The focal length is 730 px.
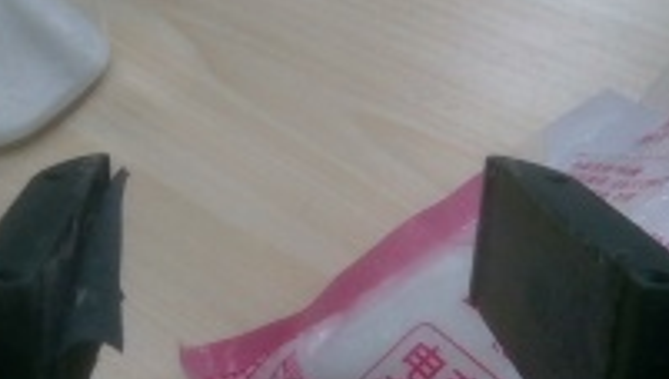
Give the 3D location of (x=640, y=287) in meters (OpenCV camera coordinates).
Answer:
(0.028, 0.009, 0.072)

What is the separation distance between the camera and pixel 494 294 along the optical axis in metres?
0.10

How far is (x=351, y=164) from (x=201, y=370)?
0.09 metres

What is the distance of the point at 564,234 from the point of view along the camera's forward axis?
8.5 centimetres

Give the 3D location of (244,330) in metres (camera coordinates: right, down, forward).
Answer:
(-0.024, 0.037, 0.193)

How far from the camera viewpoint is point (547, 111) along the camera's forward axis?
0.27 meters

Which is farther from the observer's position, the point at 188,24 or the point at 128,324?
the point at 188,24

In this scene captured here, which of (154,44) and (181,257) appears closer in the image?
(181,257)

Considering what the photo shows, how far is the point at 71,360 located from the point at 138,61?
0.666 feet

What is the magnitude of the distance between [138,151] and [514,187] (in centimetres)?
16.1

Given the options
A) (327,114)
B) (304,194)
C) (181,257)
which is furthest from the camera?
(327,114)

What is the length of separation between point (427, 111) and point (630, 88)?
0.08 m

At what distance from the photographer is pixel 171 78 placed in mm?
257

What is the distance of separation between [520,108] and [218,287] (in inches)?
5.21

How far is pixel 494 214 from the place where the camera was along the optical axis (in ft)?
0.33

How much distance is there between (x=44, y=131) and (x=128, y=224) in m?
0.05

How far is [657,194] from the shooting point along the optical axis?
16.1 cm

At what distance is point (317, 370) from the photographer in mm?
160

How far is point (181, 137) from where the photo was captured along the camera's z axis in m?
0.24

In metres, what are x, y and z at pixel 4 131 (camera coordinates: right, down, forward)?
(-0.104, -0.018, 0.216)

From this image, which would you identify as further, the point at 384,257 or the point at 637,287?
the point at 384,257

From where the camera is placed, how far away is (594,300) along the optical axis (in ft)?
0.26

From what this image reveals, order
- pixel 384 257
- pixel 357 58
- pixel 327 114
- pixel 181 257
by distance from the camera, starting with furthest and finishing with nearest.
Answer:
1. pixel 357 58
2. pixel 327 114
3. pixel 181 257
4. pixel 384 257
